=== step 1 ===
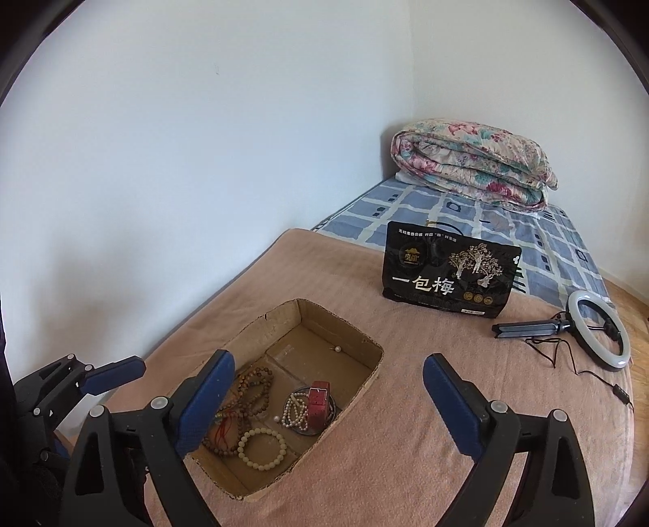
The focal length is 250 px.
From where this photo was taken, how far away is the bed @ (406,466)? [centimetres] Approximately 22.9cm
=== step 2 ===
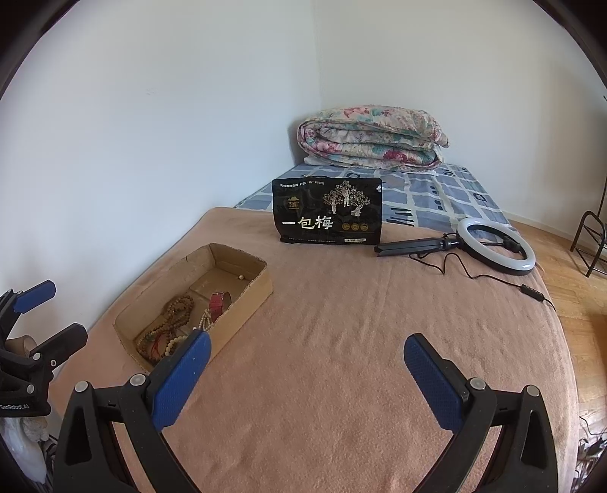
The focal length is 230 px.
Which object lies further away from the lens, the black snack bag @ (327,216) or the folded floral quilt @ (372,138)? The folded floral quilt
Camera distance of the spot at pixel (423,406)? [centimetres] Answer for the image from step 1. Approximately 29.1cm
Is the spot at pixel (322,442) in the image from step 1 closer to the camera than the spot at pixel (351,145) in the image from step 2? Yes
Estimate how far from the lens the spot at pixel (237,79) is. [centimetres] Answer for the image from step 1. Approximately 34.5cm
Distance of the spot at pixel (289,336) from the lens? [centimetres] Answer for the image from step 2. Approximately 33.7cm
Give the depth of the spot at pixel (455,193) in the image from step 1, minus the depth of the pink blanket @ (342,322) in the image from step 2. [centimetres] 56.2cm
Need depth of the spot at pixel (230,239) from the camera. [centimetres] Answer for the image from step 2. Approximately 57.8cm
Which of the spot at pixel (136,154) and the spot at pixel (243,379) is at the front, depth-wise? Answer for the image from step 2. The spot at pixel (243,379)
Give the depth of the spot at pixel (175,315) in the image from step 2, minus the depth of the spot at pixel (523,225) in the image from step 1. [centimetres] -34.6cm
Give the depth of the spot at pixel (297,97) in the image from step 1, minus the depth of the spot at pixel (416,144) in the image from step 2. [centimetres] -40.1cm
